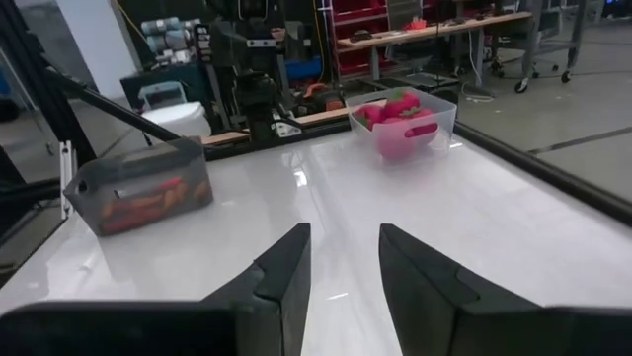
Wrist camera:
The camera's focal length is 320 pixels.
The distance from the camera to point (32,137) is 3.52 m.
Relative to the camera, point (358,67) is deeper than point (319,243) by 3.31 m.
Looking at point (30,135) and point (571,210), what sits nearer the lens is point (571,210).
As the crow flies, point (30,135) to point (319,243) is 4.55 m.
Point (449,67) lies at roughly 3.42 m from the camera.
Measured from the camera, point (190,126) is 2.13 m away.
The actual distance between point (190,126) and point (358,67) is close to 2.27 m.
